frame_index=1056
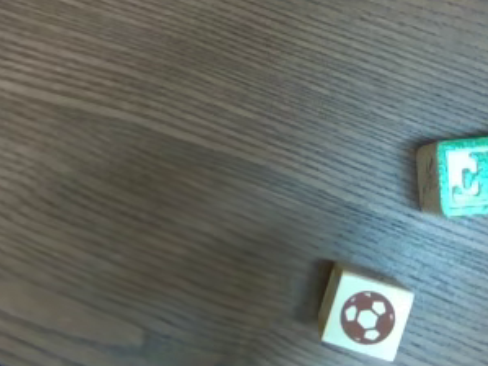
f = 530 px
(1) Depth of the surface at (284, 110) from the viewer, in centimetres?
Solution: 24.3 cm
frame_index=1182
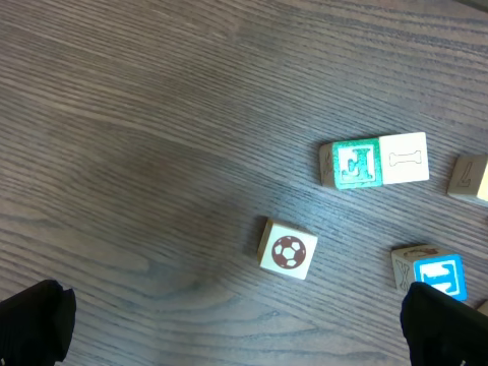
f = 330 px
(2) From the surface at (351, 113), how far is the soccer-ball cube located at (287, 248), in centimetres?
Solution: 10.9 cm
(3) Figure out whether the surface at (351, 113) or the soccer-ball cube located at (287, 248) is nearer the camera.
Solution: the soccer-ball cube located at (287, 248)
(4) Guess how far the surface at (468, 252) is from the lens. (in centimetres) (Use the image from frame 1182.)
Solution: 24.9 cm
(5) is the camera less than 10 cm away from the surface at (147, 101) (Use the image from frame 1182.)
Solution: no
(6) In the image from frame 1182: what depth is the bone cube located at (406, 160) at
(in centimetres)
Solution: 21.3 cm
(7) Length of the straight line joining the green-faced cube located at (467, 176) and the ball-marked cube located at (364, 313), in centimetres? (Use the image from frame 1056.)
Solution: 6.7 cm
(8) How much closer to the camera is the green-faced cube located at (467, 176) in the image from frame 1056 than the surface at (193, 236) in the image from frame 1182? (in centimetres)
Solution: 3.6 cm
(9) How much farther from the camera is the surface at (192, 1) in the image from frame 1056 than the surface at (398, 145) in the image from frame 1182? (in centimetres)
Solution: 3.3 cm
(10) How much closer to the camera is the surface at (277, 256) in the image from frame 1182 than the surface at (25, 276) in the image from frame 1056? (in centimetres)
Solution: 3.6 cm
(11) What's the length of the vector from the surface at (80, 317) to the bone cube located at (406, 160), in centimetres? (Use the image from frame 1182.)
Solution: 25.4 cm
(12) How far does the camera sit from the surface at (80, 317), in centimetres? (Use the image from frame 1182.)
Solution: 23.9 cm
